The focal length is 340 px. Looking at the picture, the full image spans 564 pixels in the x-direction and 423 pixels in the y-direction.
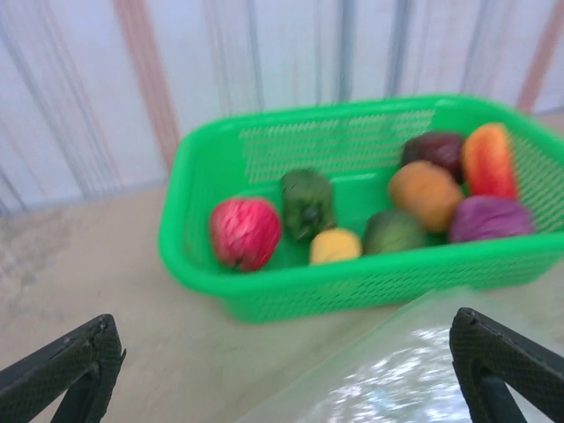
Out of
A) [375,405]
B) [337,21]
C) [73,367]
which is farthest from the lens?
[337,21]

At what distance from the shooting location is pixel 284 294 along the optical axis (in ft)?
0.852

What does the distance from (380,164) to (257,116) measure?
173 mm

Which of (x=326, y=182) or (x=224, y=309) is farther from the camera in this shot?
(x=326, y=182)

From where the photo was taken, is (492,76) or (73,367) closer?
(73,367)

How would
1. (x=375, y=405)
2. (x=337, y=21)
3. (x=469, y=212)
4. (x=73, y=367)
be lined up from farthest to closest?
1. (x=337, y=21)
2. (x=469, y=212)
3. (x=375, y=405)
4. (x=73, y=367)

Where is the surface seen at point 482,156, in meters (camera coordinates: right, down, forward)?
(0.212, -0.055, 0.353)

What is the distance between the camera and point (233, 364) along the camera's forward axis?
11.04 inches

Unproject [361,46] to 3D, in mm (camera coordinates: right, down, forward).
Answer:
(118, -230, 482)

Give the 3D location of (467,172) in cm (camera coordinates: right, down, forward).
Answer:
(20.3, -4.0, 36.7)

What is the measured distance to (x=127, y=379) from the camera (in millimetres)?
276

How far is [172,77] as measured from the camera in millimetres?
449

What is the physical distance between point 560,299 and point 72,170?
1.955 ft

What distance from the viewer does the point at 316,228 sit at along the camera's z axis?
35.3cm

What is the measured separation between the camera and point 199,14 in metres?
0.414

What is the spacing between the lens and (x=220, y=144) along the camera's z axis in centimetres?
41.4

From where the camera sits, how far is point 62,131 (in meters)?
0.456

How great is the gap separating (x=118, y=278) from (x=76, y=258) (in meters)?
0.069

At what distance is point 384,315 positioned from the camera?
308 mm

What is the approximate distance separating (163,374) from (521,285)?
0.330m

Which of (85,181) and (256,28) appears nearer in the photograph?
(256,28)

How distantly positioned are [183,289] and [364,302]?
0.579ft

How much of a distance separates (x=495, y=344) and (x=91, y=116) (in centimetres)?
50.6
